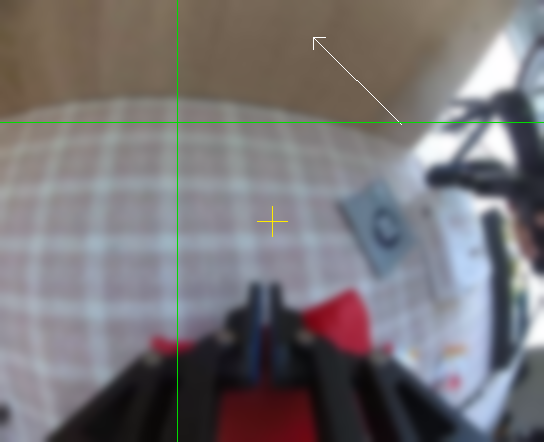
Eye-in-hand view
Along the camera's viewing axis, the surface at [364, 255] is 16.4 cm out.
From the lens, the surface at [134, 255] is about 10.8 cm away.
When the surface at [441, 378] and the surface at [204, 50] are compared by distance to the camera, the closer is the surface at [204, 50].
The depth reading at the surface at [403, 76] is 16.4 cm.
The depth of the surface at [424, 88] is 17.6 cm.
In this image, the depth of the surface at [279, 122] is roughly 17.9 cm.
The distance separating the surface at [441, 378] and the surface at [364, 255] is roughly 17.8 cm.
